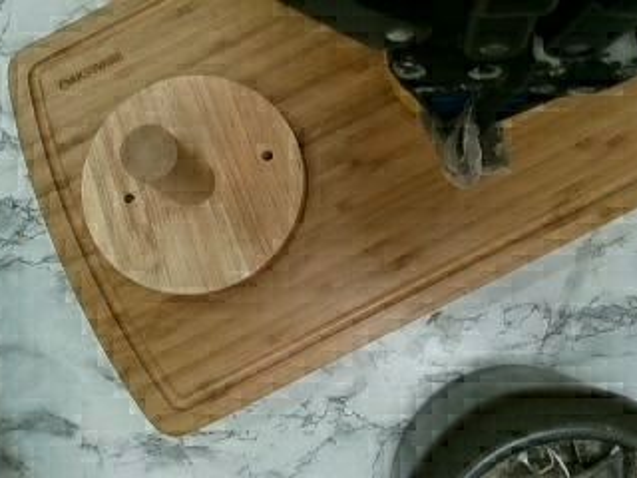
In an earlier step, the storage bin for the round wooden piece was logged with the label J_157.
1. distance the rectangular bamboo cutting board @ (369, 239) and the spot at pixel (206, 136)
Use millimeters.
124
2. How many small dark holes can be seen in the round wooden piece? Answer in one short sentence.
There are two small dark holes in it.
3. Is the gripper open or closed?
It looks closed
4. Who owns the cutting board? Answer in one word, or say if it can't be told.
Unknown
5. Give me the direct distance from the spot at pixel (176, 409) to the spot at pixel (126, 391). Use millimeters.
46
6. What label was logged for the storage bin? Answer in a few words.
J_157
